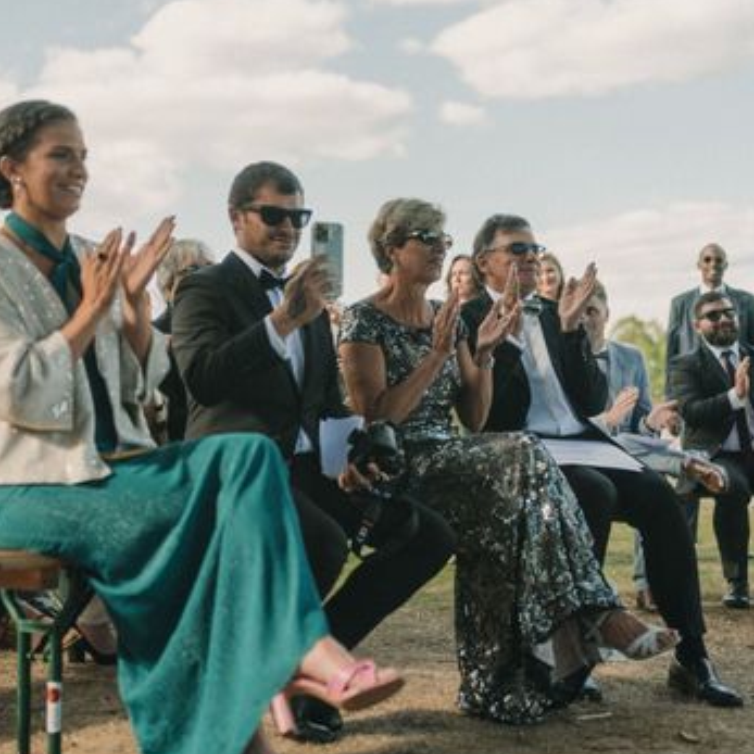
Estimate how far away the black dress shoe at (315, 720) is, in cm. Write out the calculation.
Edges: (295, 725), (344, 725)
Real size across the line of sight ≈ 16.7 cm
Size in pixels = 344 - 295 = 49 px
Focal length ≈ 1500 px
Depth = focal length · real size / size in pixels = 1500 · 16.7 / 49 = 511.2 cm
